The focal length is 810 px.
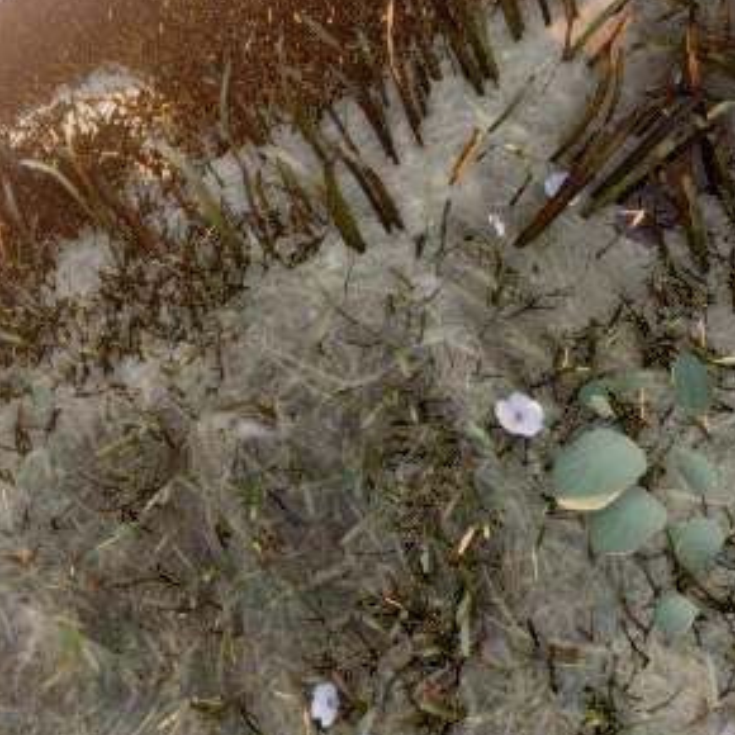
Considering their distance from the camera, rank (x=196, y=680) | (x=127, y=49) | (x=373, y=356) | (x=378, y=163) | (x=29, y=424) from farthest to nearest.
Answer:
(x=127, y=49)
(x=378, y=163)
(x=29, y=424)
(x=196, y=680)
(x=373, y=356)

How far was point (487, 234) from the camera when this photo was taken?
542 cm

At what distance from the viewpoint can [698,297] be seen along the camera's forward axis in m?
5.18

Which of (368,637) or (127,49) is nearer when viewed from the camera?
(368,637)

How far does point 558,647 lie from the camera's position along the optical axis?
414 cm

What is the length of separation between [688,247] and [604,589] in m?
2.61

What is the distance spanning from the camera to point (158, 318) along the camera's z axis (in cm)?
538

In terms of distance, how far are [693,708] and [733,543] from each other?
76 centimetres

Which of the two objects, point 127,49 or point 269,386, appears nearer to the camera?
point 269,386

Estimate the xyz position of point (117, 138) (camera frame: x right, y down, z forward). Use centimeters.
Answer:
(-249, -229, 761)

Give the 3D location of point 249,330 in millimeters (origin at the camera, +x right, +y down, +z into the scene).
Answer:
(-731, -250, 4913)

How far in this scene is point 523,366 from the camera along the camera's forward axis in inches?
180

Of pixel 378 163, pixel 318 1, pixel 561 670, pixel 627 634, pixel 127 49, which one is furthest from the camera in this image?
pixel 127 49

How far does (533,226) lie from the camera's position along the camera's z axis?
517cm

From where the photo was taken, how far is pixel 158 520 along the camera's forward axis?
16.7 ft

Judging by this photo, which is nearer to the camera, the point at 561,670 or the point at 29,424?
the point at 561,670

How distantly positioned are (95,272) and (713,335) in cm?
454

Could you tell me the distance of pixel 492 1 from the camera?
23.1 feet

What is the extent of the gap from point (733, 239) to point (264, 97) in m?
4.17

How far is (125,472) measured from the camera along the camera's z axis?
486 centimetres

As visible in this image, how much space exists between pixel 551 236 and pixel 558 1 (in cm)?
232

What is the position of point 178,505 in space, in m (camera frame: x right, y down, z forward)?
(-1.13, 0.77, 4.91)

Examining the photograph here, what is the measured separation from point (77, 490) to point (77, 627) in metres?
0.76
